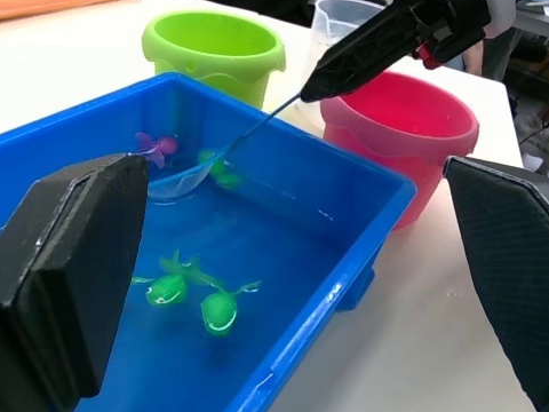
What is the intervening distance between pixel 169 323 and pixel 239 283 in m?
0.046

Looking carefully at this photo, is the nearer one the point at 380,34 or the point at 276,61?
the point at 380,34

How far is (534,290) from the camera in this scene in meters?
0.070

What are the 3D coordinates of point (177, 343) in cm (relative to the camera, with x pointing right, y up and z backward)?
(-4.7, -6.6, -21.9)

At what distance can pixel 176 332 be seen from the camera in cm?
22.4

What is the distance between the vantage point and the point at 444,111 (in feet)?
1.052

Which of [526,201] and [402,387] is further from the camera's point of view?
[402,387]

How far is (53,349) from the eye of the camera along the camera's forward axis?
6.2cm

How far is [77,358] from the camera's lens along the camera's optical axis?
6.6 cm

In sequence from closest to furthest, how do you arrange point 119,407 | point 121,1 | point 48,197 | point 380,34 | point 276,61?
point 48,197, point 119,407, point 380,34, point 276,61, point 121,1

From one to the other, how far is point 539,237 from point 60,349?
0.237 feet

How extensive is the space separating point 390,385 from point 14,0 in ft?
1.980

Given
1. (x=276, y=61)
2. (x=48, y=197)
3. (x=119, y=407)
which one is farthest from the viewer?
(x=276, y=61)

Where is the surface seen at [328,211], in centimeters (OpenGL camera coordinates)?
(3.4, -0.3, -28.2)

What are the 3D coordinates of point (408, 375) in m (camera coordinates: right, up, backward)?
(0.070, -0.088, -0.235)

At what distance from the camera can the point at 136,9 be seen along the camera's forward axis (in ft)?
2.173

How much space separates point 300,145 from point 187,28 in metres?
0.190

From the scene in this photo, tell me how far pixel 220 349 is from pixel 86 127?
0.151 m

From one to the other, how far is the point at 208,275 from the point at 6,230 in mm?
198

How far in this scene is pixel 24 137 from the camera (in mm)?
234

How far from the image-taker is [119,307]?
0.079 metres

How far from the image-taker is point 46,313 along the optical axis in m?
0.060

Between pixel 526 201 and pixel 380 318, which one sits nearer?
pixel 526 201
